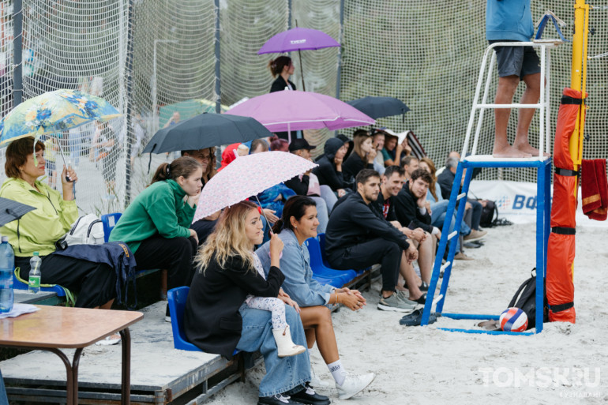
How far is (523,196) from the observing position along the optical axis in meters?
25.4

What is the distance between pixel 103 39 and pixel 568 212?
16.0ft

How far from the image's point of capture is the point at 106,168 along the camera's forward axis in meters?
14.1

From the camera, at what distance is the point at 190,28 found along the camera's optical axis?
1837 cm

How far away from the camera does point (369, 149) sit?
18.5m

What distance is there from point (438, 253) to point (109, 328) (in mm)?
6361

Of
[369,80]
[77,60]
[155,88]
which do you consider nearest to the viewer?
[77,60]

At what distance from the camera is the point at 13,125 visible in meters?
9.47

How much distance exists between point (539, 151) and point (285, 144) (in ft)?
16.8

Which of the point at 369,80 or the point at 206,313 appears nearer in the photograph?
the point at 206,313

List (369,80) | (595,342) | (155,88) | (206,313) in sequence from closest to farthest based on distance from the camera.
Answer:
(206,313), (595,342), (155,88), (369,80)

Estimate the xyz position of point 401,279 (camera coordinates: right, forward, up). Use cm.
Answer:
(102, 1514, -80)

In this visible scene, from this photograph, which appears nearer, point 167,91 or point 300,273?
point 300,273

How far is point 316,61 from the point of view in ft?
85.8

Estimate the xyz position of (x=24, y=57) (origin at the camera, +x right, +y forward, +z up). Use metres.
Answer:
(-2.26, 11.73, 1.17)

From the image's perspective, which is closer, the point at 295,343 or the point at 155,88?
the point at 295,343

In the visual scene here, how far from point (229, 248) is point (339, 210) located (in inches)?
222

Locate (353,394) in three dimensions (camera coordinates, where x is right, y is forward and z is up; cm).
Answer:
(31, 898, -119)

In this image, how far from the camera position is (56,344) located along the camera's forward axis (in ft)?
18.7

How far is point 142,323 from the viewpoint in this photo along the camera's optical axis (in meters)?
10.3

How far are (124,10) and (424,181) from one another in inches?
144

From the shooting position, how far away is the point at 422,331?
12.2m

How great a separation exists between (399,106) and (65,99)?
12864 millimetres
